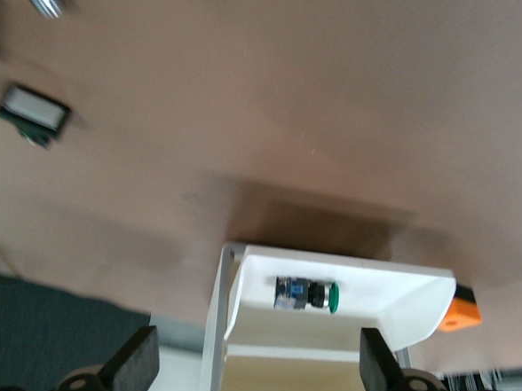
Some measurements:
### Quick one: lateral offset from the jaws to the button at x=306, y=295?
Right: 4.6 cm

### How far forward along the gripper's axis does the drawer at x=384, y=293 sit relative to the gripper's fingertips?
38.2 cm

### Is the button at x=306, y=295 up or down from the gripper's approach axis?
Down

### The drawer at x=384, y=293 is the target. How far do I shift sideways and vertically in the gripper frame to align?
Right: 17.7 cm, down: 9.5 cm

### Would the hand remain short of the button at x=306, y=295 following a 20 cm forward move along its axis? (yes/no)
Yes

